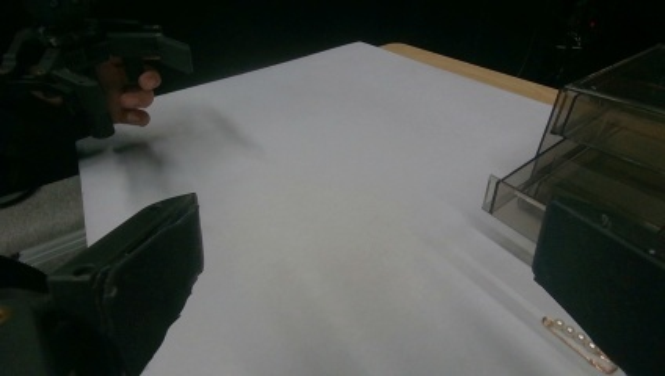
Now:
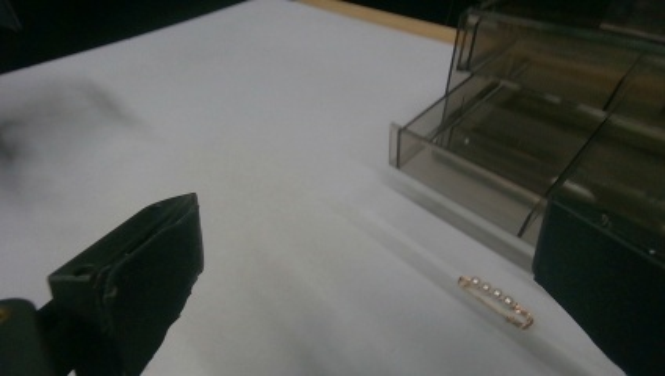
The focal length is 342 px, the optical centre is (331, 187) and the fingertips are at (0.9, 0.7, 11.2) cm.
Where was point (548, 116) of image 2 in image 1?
[628, 177]
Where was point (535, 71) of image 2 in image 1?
[622, 137]
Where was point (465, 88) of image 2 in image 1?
[555, 150]
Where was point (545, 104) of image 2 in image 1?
[628, 166]
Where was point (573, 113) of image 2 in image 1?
[654, 176]
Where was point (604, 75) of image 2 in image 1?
out of view
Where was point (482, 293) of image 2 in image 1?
[566, 335]
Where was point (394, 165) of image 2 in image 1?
[487, 210]
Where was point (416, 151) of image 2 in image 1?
[508, 199]
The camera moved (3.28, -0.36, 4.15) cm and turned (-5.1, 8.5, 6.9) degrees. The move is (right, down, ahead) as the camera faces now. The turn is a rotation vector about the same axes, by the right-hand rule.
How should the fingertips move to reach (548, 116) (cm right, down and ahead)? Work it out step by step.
In image 1: (628, 177)
Lens distortion: small
Without the rotation = (628, 177) rotated by (5.1, -8.5, -6.9) degrees = (547, 120)
Disparity in y = 120 - 116 = 4 px, too small to triangulate
Depth ≈ 18.0 cm
Right of the camera = (x - centre x) * depth / focal length = (548 - 331) * 18.0 / 342 = 11.4 cm
Down from the camera = (y - centre y) * depth / focal length = (116 - 187) * 18.0 / 342 = -3.7 cm
Offset = (right, down, depth) - fingertips = (11.4, -3.7, 18.0) - (0.9, 0.7, 11.2) = (10.5, -4.4, 6.8) cm
Would closing now pinch that exact spot? no
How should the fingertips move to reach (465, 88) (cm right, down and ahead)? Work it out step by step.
In image 1: (555, 150)
Lens distortion: small, but there's too little parallax to triangulate reliably
Depth ≈ 20.6 cm
Right of the camera = (x - centre x) * depth / focal length = (465 - 331) * 20.6 / 342 = 8.1 cm
Down from the camera = (y - centre y) * depth / focal length = (88 - 187) * 20.6 / 342 = -6.0 cm
Offset = (right, down, depth) - fingertips = (8.1, -6.0, 20.6) - (0.9, 0.7, 11.2) = (7.2, -6.7, 9.4) cm
Would closing now pinch that exact spot? no
